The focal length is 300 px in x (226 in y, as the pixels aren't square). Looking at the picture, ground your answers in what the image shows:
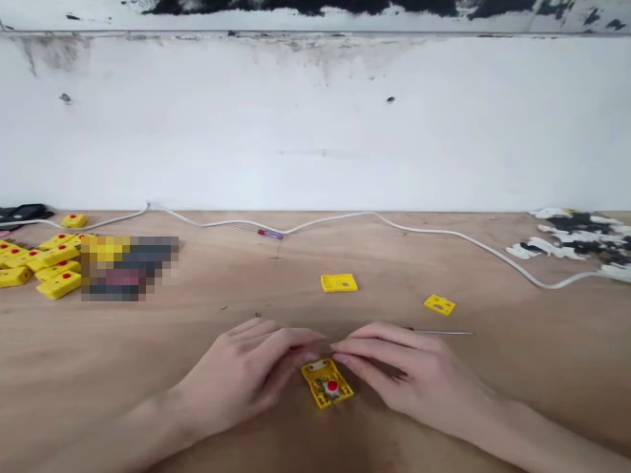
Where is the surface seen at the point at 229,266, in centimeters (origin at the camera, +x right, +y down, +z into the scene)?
(-14.0, 6.3, 48.6)

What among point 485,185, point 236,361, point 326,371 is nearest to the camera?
point 236,361

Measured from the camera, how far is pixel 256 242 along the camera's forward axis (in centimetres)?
54.9

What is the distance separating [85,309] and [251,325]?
0.900 ft

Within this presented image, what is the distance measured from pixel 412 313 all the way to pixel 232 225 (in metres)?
0.379

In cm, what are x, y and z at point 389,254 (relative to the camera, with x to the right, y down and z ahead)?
(12.4, 3.9, 53.7)

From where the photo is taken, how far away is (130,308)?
41.8cm

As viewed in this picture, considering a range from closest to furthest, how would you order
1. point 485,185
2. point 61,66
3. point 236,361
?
point 236,361 < point 61,66 < point 485,185

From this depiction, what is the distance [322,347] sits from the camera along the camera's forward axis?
0.992 ft

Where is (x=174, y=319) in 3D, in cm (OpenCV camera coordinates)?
(-18.8, 14.5, 40.3)

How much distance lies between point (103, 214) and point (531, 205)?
96.0cm

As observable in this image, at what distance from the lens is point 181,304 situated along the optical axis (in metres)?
0.422

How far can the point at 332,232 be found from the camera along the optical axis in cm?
59.0

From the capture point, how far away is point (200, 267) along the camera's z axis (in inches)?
19.15

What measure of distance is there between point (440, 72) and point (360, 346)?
21.82 inches

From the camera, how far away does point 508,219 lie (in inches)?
27.41

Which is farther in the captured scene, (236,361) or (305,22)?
(305,22)

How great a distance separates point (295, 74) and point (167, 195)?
1.317 ft

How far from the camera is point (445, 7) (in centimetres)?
44.6

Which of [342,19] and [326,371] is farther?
[342,19]

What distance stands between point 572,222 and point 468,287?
15.58 inches

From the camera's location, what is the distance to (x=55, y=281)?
0.427m

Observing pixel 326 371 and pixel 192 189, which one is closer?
pixel 326 371
